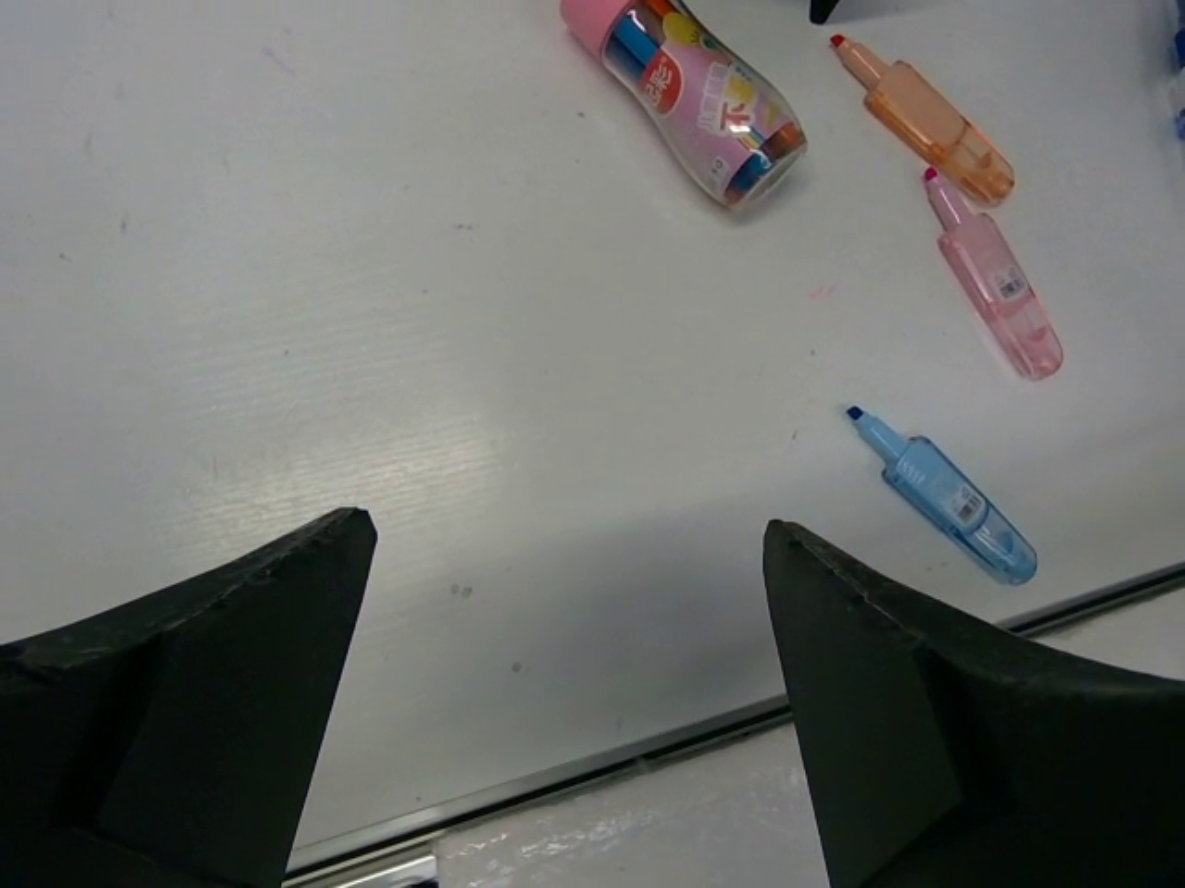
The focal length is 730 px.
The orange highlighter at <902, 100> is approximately 2.6 centimetres in width.
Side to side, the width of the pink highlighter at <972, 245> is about 2.7 centimetres.
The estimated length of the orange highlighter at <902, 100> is 11.3 centimetres.
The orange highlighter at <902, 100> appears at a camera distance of 34.4 centimetres.
